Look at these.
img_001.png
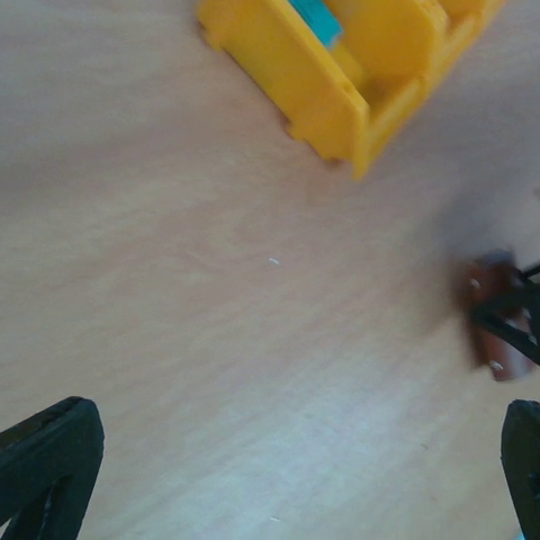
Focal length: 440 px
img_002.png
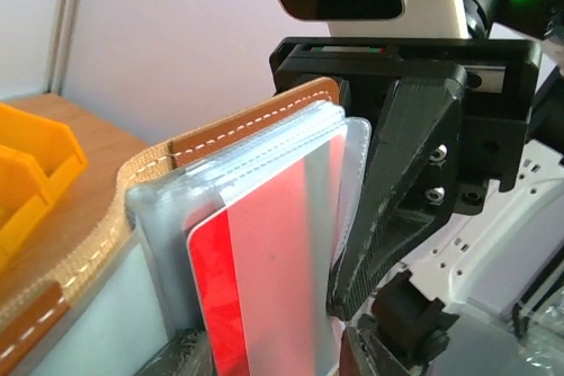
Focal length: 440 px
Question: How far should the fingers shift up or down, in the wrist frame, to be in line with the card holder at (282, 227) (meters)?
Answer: 0.021 metres up relative to the gripper axis.

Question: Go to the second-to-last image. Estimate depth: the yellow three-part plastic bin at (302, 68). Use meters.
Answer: Its depth is about 0.289 metres.

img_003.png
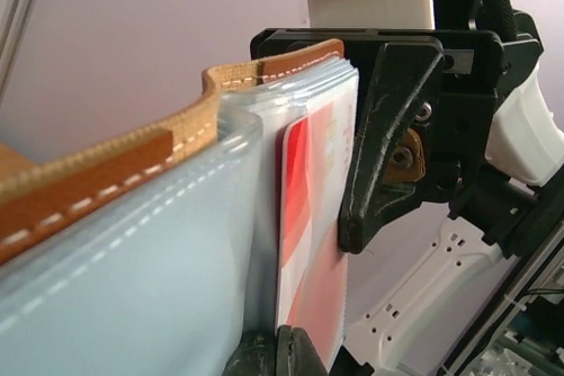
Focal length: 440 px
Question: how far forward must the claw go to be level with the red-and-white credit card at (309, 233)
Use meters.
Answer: 0.014 metres ahead.

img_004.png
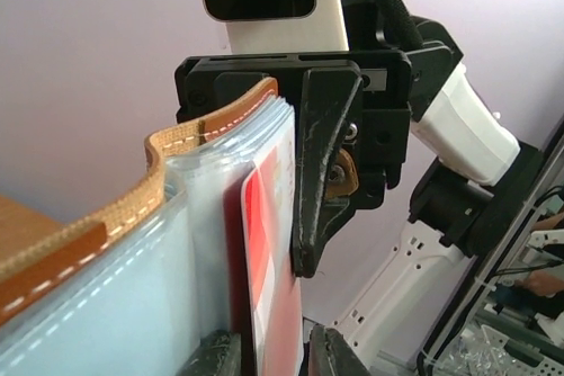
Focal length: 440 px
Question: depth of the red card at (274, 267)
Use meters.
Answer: Its depth is about 0.102 metres.

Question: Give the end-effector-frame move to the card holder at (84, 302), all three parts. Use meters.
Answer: It's 0.021 metres to the left, 0.040 metres up and 0.032 metres back.

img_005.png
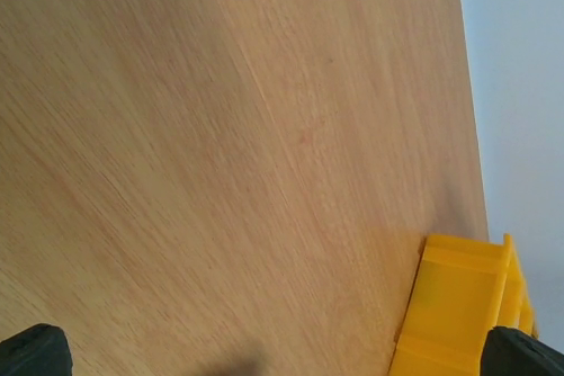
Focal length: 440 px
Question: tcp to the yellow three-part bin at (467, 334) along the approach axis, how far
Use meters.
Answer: 0.216 metres along the approach axis.

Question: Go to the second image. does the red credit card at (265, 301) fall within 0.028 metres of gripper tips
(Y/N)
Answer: Y

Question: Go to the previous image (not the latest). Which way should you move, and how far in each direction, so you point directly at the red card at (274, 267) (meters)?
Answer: 0.000 metres to the left and 0.013 metres up, then it's aligned.

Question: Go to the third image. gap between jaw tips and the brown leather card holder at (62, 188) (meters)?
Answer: Roughly 0.062 metres.

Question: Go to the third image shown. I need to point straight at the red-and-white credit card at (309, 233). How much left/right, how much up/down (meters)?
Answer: I'd say 0.007 metres to the right and 0.022 metres up.

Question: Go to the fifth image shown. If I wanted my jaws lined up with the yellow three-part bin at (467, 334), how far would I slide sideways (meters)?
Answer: Should be 0.163 metres to the right.

